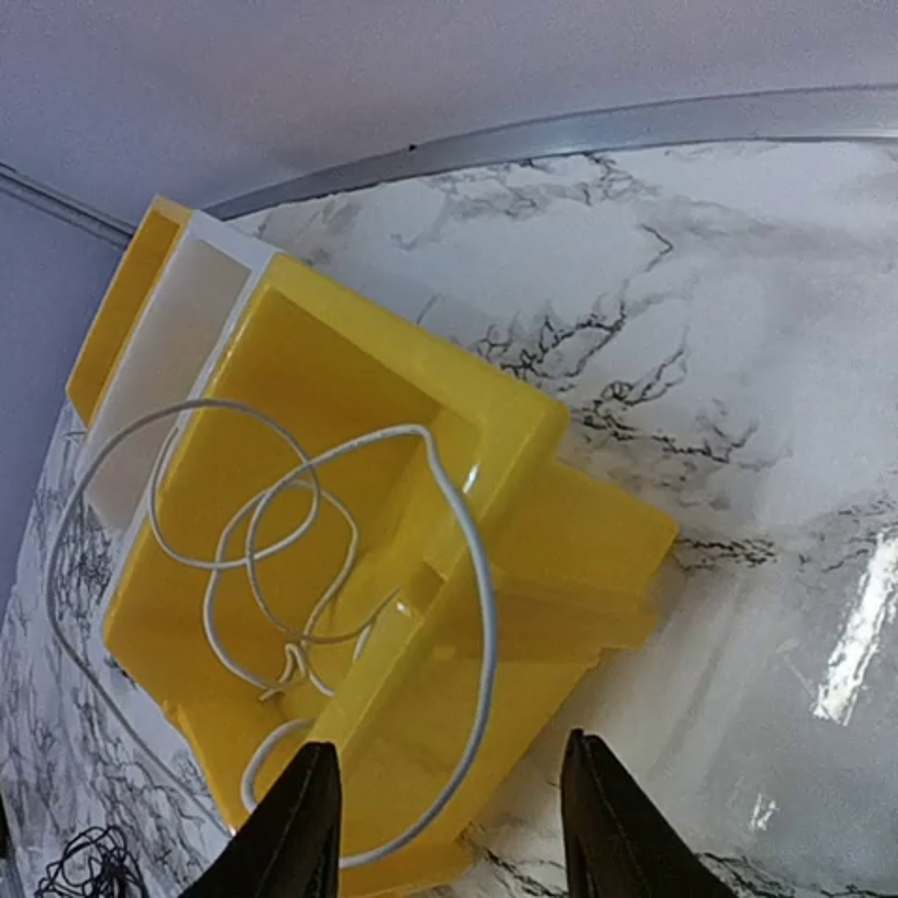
Prompt: Give the horizontal offset in the image from the fingertips to the yellow bin located at column 326, row 363.
A: right: 4 cm
B: left: 4 cm
Response: B: left: 4 cm

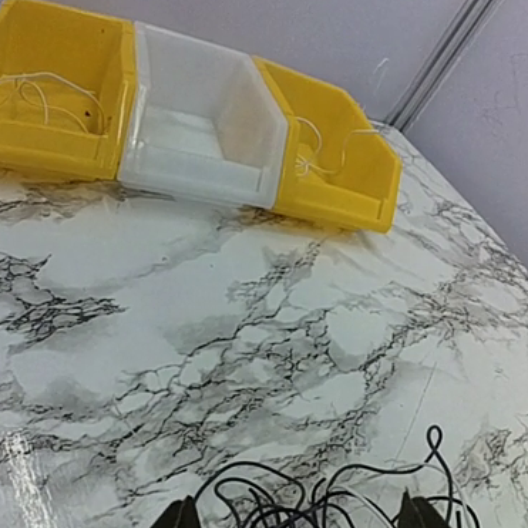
Prompt: Give the horizontal offset in the image from the fingertips to the white plastic bin located at column 208, row 124.
A: right: 9 cm
B: left: 9 cm
Response: B: left: 9 cm

